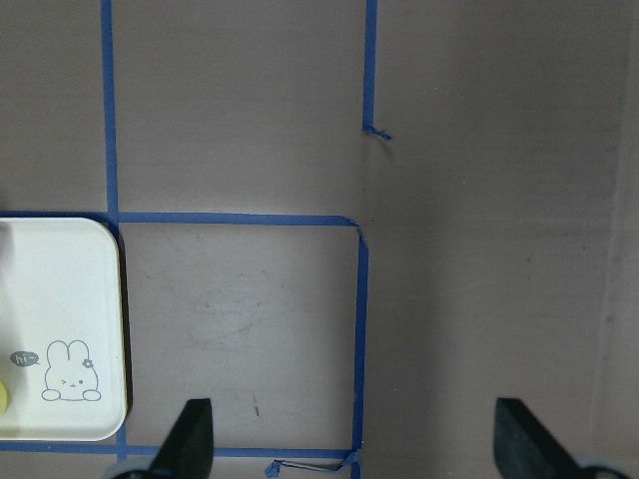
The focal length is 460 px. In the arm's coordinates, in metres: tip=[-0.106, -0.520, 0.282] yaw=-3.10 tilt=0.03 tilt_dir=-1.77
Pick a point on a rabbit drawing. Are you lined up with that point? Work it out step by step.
Rabbit drawing: pixel (67, 371)
Where the gripper would land: (335, 276)
Offset right in the image: about -0.268 m
Offset up in the image: about -0.090 m
Image right, in the arm's axes = (cos(yaw), sin(yaw)) = (cos(-3.10), sin(-3.10)) = (-0.999, -0.042)
Image up, in the arm's axes = (-sin(yaw), cos(yaw)) = (0.042, -0.999)
Move = offset right * image right + offset up * image up = -0.268 * (-0.999, -0.042) + (-0.090) * (0.042, -0.999) = (0.264, 0.101) m
New position = tip + move = (-0.106, -0.520) + (0.264, 0.101) = (0.158, -0.419) m
Distance to move = sqrt(0.264^2 + 0.101^2) = 0.283 m
Lined up (within 0.02 m)? 0.283 >= 0.02, so no
